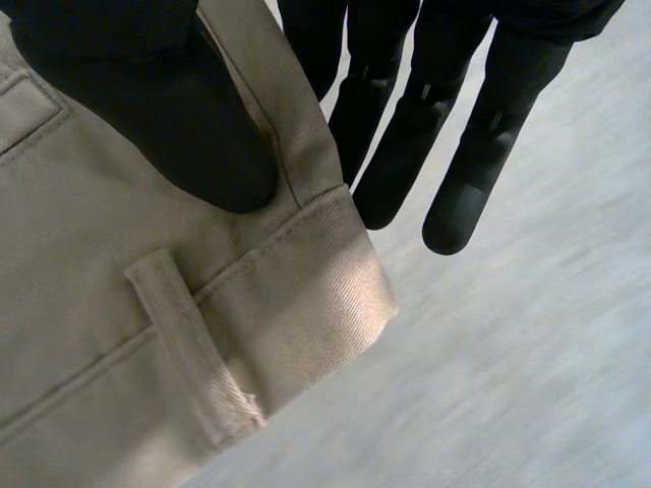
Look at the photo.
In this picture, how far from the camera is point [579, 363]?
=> 20.6 in.
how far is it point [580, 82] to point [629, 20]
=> 4.2 in.
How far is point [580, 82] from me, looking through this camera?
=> 20.9 in.
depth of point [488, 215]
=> 20.6 in.
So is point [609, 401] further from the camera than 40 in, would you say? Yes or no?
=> No.
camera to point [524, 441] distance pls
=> 20.3 in.
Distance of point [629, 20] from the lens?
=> 21.0 in.
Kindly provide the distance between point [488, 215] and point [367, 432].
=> 12.6 in.
